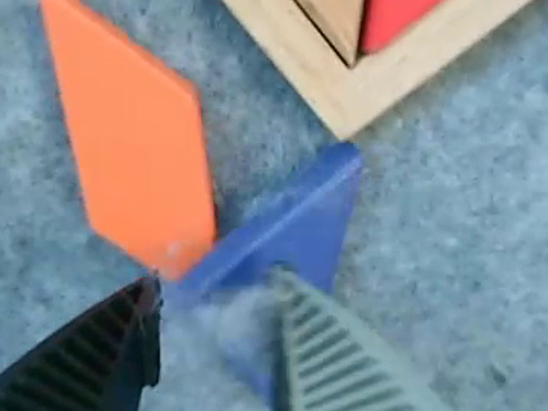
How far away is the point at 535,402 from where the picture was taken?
162mm

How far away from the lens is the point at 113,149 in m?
0.133

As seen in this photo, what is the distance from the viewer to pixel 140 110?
12.9 centimetres

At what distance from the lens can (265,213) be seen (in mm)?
136

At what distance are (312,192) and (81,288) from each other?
0.058 metres

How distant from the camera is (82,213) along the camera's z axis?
0.143 m

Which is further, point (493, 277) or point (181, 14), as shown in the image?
point (493, 277)

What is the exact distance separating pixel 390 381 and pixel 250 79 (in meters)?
0.063

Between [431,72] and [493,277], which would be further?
[493,277]

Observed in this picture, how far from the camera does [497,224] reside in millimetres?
146

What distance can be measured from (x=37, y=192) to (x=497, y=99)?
94mm

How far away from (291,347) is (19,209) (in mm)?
70

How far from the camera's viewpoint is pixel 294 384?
100 mm

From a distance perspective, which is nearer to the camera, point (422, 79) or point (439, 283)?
point (422, 79)

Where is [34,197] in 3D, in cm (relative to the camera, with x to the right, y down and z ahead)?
(-5.1, -0.2, 14.2)

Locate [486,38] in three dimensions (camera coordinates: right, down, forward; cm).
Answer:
(3.9, -3.1, 13.2)

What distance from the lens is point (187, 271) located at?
0.452 ft

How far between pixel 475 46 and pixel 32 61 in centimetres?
8.5

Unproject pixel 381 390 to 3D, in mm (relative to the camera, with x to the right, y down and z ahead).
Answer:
(15, 26, 99)

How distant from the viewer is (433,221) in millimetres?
146

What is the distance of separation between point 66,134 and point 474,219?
0.085 metres
